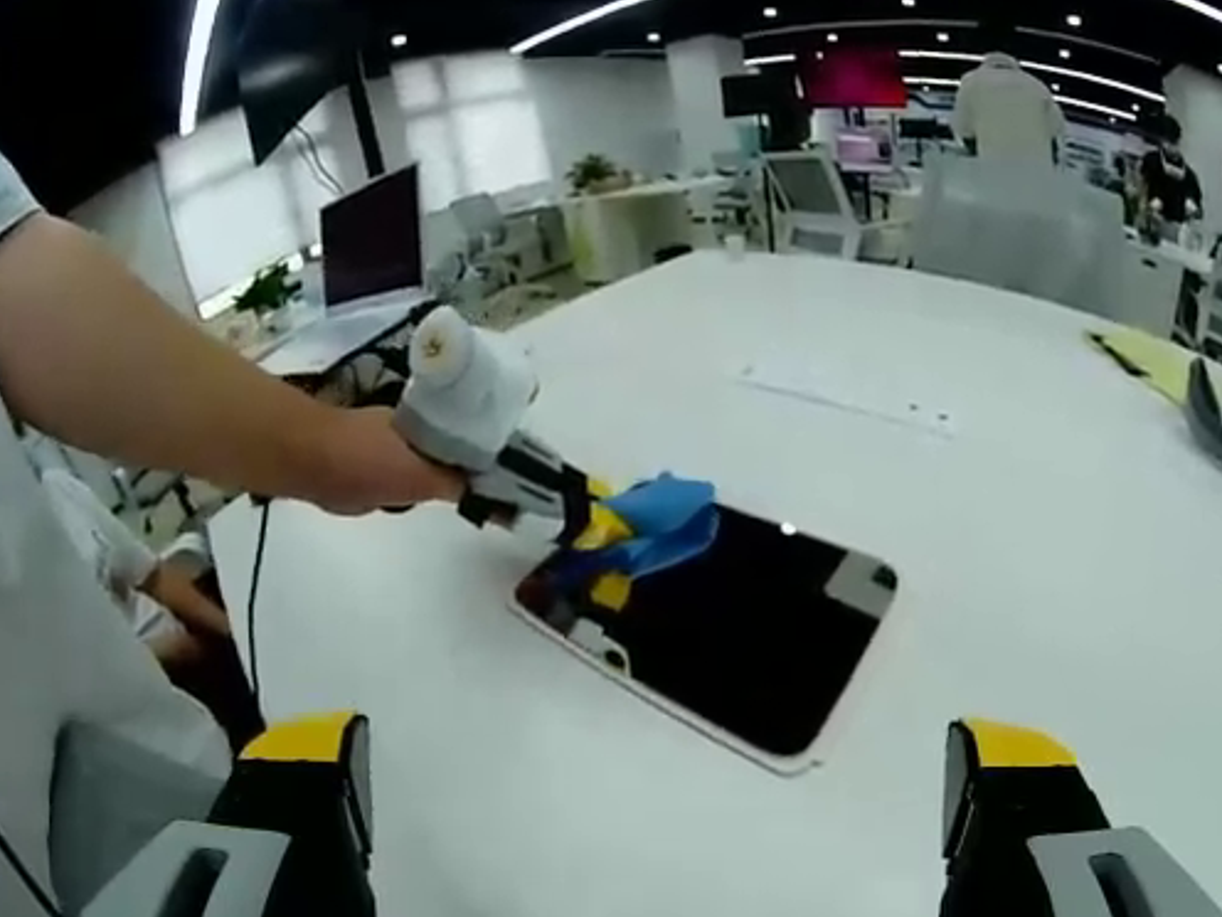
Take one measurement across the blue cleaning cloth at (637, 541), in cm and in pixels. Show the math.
Real size ≈ 5.9 cm
Endpoints: (620, 495), (650, 573)
Size in pixels = √((650 − 620)² + (573 − 495)²) = 84 px
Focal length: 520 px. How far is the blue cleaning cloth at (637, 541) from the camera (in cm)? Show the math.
Depth = focal length × real size / size in pixels = 520 × 5.9 / 84 = 36.5 cm
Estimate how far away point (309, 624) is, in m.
0.369
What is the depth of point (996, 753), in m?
0.072
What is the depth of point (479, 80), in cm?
367.2
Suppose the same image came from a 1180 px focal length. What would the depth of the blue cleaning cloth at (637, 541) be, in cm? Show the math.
Depth = focal length × real size / size in pixels = 1180 × 5.9 / 84 = 82.9 cm
